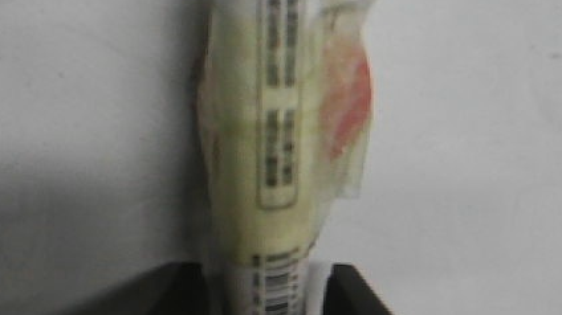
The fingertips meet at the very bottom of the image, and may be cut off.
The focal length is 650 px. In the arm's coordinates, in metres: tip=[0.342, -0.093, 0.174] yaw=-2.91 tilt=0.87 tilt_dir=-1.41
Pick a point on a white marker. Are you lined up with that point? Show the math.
White marker: at (273, 99)
Spot straight below the gripper: (265, 311)
Gap right in the picture: about -0.004 m
Gap up in the picture: about 0.016 m
Picture right, in the arm's axes = (cos(yaw), sin(yaw)) = (cos(-2.91), sin(-2.91)) = (-0.973, -0.230)
Picture up, in the arm's axes = (-sin(yaw), cos(yaw)) = (0.230, -0.973)
Move = gap right * picture right + gap up * picture up = -0.004 * (-0.973, -0.230) + 0.016 * (0.230, -0.973) = (0.008, -0.015) m
Goal = tip + move = (0.342, -0.093) + (0.008, -0.015) = (0.350, -0.108) m
Length of the move = sqrt(0.008^2 + (-0.015)^2) = 0.017 m
Lined up (within 0.02 m)? 0.017 < 0.02, so yes
